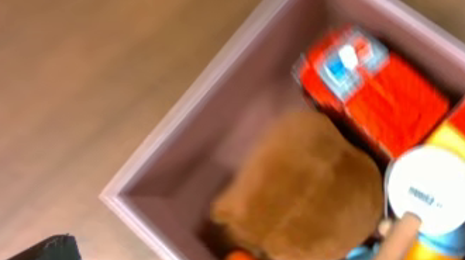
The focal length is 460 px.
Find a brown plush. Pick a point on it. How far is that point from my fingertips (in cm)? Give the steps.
Where the fingertips would meet: at (296, 257), depth ≈ 9.5 cm
Brown plush: at (298, 208), depth ≈ 26.5 cm
Ahead = object depth - fingertip depth = 26.5 - 9.5 = 17.0 cm
Right of the fingertips ≈ -0.1 cm
Down from the fingertips ≈ 3.1 cm
Straight-line distance = sqrt(ahead^2 + right^2 + down^2) = sqrt(17.0^2 + (-0.1)^2 + 3.1^2) = 17.3 cm
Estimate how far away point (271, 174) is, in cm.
26.6
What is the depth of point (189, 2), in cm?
39.1
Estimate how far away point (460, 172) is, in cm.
27.2
